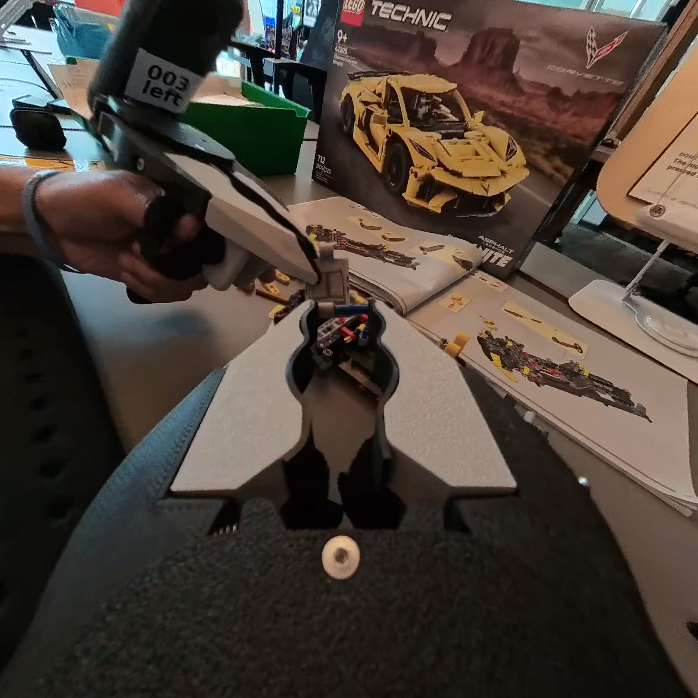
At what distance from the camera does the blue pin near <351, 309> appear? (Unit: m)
0.151 m from the camera.
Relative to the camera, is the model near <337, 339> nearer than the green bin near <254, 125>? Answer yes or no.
yes
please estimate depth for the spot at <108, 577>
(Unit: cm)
About 5.2 cm.
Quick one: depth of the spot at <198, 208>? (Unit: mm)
157 mm from the camera.
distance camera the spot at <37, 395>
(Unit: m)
The spot at <37, 395> sits about 0.176 m away.
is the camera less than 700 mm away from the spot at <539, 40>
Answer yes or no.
yes
